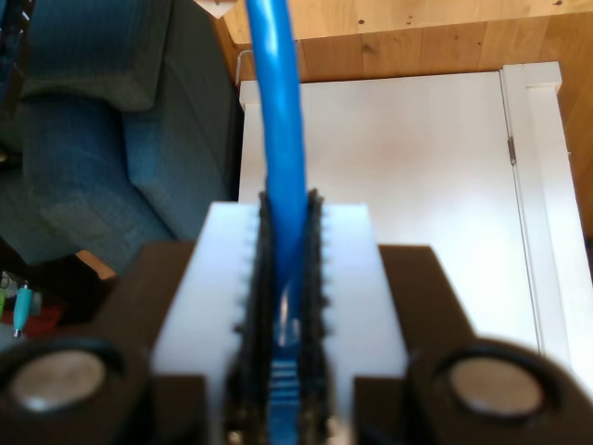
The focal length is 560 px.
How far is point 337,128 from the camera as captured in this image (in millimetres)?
1713

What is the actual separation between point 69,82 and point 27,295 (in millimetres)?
1442

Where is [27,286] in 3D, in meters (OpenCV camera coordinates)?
(-1.001, 0.241, 2.064)

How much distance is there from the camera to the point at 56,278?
6.712ft

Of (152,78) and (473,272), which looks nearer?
(152,78)

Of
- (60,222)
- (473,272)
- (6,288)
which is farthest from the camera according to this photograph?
(6,288)

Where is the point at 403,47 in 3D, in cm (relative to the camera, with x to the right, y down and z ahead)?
(29.6, -51.0, 167.5)

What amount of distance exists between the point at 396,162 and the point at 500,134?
327 mm

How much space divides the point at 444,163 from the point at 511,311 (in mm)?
457

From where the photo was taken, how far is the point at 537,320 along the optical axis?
1442 millimetres

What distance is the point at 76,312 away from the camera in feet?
7.48

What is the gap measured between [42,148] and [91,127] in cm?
7.9

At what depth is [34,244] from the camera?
1.29 metres

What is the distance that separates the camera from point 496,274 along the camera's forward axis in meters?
1.50

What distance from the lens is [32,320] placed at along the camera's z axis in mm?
2251

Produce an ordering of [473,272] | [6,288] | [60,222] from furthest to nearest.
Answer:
[6,288], [473,272], [60,222]

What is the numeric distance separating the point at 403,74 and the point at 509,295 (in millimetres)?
748

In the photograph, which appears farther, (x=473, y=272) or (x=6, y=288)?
(x=6, y=288)

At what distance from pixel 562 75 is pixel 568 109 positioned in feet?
0.59

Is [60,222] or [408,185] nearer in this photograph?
[60,222]

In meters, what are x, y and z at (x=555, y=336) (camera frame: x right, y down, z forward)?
(0.632, 0.292, 1.427)

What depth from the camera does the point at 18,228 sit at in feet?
4.10

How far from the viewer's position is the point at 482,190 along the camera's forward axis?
5.270 feet
